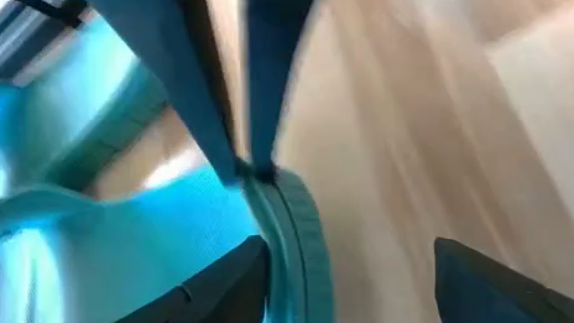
(1) is pixel <563, 244> nearer to camera compared to pixel <433, 150>
True or false?
Solution: true
(2) What is the depth value of pixel <486, 189> in m? Round it.
Solution: 0.12
(3) Which one's nearer, pixel <528, 290> or pixel <412, 234>?
Solution: pixel <528, 290>
(4) I'd like the distance from the camera to pixel <147, 175>. Answer in m. Round it.
Solution: 0.21
(5) How far is pixel <304, 204> from me, looking through this camera in m? Round it.
Solution: 0.11
